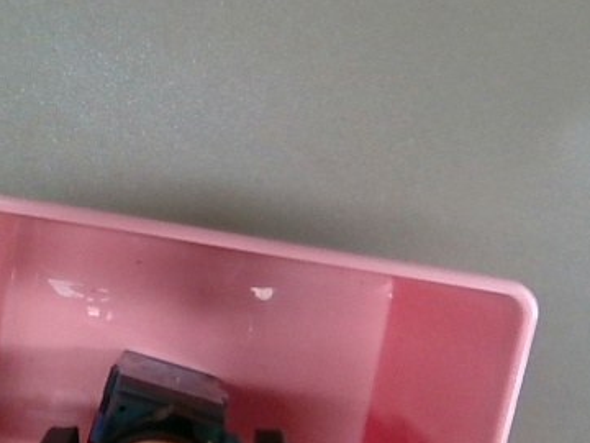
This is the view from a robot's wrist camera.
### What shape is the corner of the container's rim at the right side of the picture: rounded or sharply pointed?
Rounded

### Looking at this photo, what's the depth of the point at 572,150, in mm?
230 millimetres.

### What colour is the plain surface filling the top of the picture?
Grey

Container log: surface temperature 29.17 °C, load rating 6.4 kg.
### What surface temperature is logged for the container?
29.17 °C

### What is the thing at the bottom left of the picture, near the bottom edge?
It is a dark, boxy object that looks like part of a gripper or device.

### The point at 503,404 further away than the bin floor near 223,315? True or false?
False.

